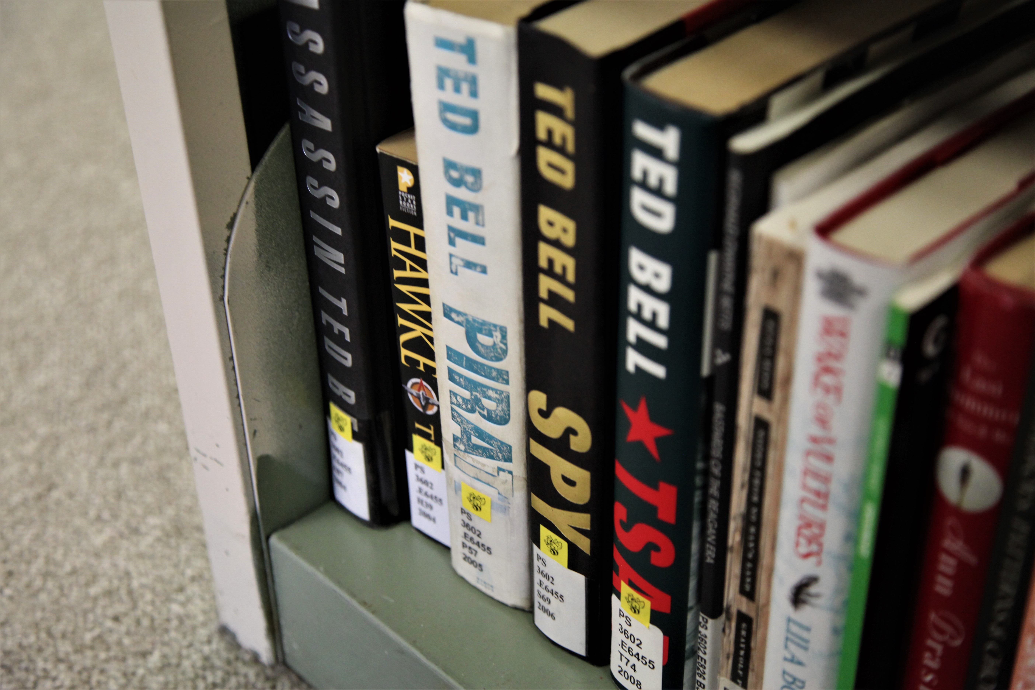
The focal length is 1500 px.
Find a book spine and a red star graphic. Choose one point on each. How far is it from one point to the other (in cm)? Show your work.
Book spine: at (569, 333), depth ≈ 53.9 cm
Red star graphic: at (644, 427), depth ≈ 53.0 cm
Difference across the image ≈ 4.2 cm
Depth difference = 53.9 − 53.0 = 0.9 cm
Total distance = √(difference across the image² + depth difference²) = √(4.2² + 0.9²) = 4.3 cm
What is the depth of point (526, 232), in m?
0.536
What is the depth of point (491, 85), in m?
0.518
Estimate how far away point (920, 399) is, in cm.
45.8
